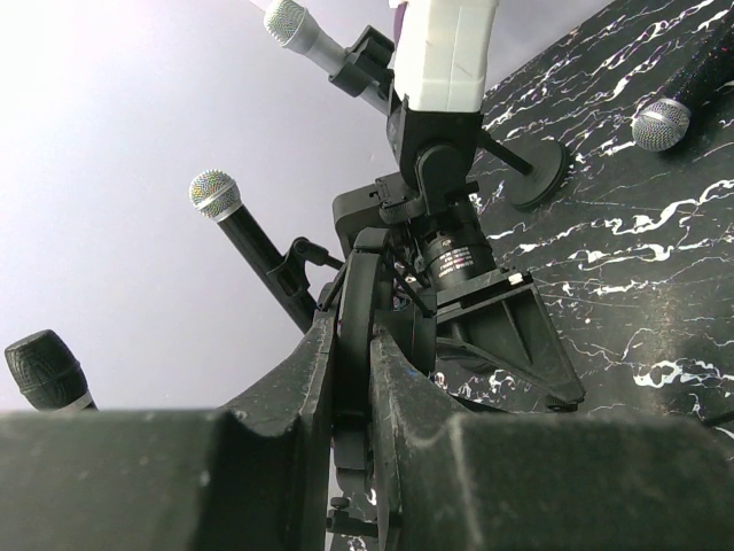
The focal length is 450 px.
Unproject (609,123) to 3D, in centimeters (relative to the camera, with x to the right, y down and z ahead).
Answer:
(33.0, -20.4, 58.4)

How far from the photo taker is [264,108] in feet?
2.85

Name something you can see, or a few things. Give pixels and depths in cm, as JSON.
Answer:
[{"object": "loose microphone", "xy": [663, 124], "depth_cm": 46.7}]

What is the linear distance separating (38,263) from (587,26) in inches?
35.62

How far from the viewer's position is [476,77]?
300 mm

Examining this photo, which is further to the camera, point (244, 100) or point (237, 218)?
point (244, 100)

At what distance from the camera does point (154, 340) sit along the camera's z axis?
2.310ft

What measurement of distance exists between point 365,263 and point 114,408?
667 millimetres

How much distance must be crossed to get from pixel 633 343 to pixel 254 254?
40.6 cm

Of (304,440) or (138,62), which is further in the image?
(138,62)

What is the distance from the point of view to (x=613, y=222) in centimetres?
52.3

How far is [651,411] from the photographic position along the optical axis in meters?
0.41

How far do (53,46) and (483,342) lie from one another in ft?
2.63

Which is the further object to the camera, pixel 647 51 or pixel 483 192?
pixel 483 192

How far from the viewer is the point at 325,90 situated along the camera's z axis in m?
0.94

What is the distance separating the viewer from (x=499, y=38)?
2.621 feet

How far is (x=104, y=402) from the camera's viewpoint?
65.7 centimetres

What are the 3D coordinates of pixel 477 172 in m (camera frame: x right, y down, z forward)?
(0.214, -0.191, 0.807)
